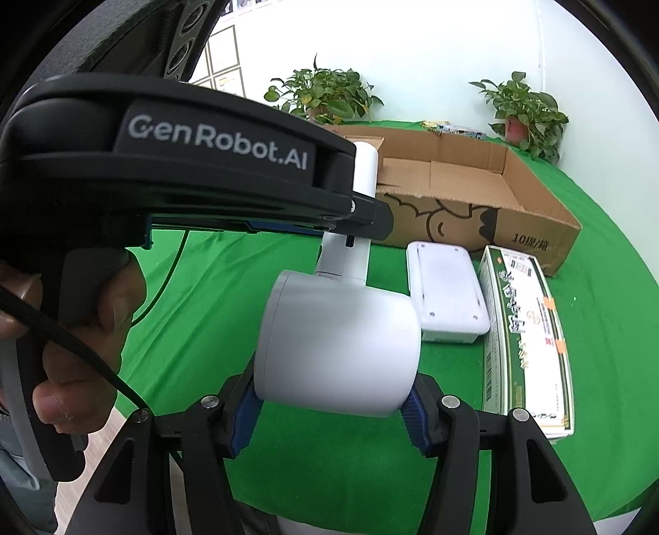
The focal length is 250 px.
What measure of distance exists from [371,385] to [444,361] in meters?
0.13

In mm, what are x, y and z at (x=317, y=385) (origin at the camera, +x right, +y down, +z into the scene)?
(-5, 34, 85)

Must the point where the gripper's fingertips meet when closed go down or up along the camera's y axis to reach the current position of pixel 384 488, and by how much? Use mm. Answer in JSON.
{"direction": "down", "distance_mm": 89}

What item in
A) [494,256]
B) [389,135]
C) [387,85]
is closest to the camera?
[494,256]

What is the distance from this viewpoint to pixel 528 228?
208 mm

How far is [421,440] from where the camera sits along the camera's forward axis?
70 millimetres

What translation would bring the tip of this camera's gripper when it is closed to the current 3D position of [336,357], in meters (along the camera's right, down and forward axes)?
(0.000, -0.013, -0.044)

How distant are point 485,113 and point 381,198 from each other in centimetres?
128.4

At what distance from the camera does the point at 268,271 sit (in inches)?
10.97

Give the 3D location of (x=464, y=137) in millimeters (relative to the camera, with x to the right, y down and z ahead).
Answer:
(299, -343, 441)

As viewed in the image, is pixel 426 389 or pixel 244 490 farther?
pixel 244 490

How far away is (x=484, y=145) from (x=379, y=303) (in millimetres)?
577

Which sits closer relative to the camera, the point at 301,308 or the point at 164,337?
the point at 301,308

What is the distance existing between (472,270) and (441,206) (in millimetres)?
72

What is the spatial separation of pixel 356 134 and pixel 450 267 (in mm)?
444

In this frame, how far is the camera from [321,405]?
8.8 centimetres

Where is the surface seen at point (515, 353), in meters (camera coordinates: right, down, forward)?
(0.130, 0.045, 0.142)

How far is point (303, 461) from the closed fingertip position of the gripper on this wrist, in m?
0.08

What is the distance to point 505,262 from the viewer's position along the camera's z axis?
0.681ft

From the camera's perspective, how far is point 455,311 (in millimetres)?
191

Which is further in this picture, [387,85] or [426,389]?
[387,85]

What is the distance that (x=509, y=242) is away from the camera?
0.755 ft

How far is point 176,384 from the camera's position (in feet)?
0.59

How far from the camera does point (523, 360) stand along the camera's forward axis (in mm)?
137

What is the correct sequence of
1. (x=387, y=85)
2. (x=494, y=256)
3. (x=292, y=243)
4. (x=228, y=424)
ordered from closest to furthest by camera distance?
(x=228, y=424), (x=494, y=256), (x=292, y=243), (x=387, y=85)

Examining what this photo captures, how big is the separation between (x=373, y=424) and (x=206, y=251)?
292mm

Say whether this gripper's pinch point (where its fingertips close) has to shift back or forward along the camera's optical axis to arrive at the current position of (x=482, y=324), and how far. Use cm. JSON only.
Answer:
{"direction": "forward", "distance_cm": 5.1}
